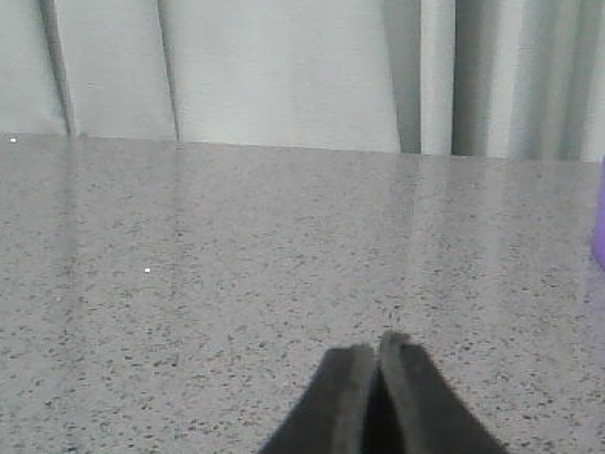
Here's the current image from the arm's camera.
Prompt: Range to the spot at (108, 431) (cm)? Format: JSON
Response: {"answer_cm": 27.9}

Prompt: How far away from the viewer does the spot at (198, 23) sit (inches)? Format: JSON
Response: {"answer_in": 25.5}

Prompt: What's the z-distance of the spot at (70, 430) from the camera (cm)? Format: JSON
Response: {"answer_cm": 28.0}

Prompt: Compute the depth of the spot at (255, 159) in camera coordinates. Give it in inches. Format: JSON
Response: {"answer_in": 24.5}

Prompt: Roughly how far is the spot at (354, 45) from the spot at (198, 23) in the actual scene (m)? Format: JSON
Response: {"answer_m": 0.133}

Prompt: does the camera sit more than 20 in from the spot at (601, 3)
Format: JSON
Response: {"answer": true}

